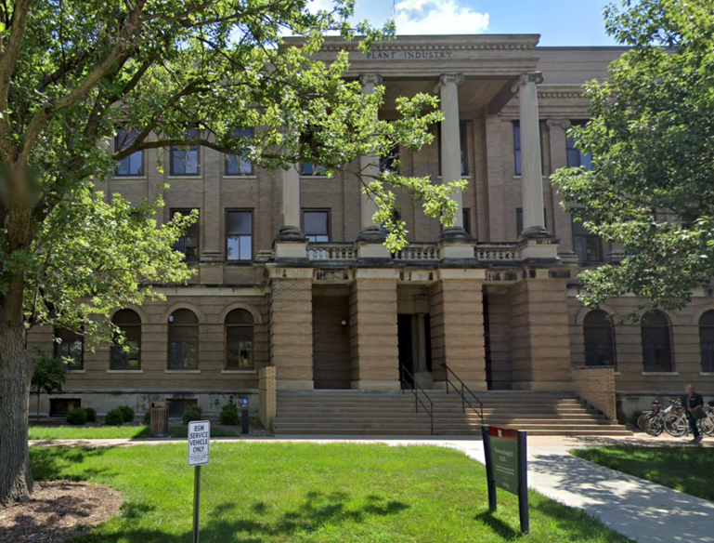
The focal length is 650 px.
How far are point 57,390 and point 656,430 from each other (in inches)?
888

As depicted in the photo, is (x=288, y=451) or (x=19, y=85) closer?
(x=19, y=85)

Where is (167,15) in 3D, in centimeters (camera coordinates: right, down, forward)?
(-301, -406, 1032)

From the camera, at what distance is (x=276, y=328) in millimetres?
23906

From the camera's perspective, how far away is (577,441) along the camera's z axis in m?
18.9

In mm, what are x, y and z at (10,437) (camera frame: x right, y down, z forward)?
(-5105, 2443, 9586)

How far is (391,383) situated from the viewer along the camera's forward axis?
2383 centimetres

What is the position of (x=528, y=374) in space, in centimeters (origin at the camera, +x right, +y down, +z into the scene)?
(664, 396, 2512)

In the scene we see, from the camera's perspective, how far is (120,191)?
29.2 m

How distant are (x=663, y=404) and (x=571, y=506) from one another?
20403 millimetres

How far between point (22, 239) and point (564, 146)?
85.3ft

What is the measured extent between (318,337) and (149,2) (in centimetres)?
1897

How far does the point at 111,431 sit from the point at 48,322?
5.24m

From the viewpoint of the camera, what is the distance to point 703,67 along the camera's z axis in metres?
12.9

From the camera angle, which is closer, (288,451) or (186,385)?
(288,451)

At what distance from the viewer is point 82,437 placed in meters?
17.6

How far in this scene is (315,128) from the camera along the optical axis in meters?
12.4

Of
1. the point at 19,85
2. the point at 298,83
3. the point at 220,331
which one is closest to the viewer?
the point at 19,85

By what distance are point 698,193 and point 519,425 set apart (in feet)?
29.9

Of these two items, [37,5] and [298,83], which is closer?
[37,5]

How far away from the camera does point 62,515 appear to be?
345 inches

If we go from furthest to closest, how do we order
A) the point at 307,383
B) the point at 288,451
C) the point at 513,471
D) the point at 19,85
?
the point at 307,383
the point at 288,451
the point at 19,85
the point at 513,471

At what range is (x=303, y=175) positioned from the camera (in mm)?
29391
